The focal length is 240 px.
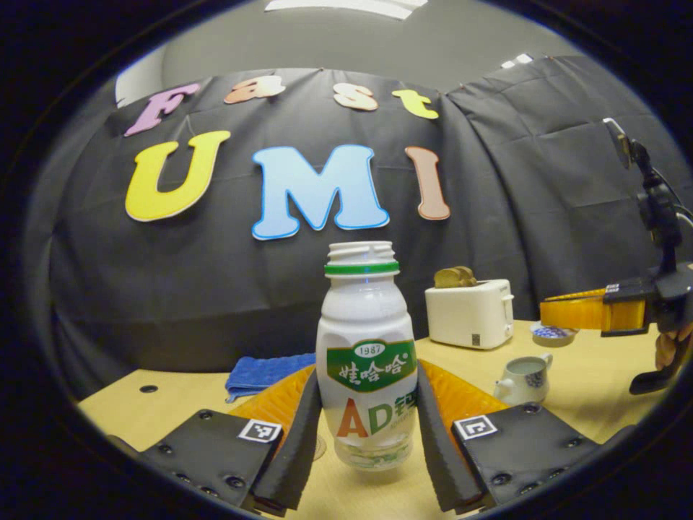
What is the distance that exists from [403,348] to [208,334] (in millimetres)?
570

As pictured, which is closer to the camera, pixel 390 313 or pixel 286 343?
pixel 390 313

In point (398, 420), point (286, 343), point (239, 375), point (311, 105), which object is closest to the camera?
point (398, 420)

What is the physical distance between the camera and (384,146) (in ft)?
2.41

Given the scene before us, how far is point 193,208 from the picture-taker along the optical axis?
51.2 centimetres

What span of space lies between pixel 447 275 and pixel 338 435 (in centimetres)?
53.7

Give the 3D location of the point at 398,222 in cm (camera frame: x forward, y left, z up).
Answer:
(69.2, -15.9, 13.4)

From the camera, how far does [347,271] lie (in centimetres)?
11.3

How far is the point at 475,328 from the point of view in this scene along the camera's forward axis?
0.45 m

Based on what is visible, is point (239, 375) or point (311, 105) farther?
point (311, 105)

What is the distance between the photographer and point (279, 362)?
0.51 meters

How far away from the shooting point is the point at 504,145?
70.4cm

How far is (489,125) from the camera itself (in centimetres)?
75.0

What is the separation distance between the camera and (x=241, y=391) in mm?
381

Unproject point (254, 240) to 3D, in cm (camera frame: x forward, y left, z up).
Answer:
(55.9, 23.7, 5.6)

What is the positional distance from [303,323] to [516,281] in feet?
2.44

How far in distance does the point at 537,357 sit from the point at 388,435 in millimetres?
268

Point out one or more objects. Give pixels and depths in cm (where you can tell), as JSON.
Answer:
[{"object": "water bottle", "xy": [367, 354]}, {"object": "table", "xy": [593, 404]}, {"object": "teapot", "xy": [522, 380], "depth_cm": 18.1}]
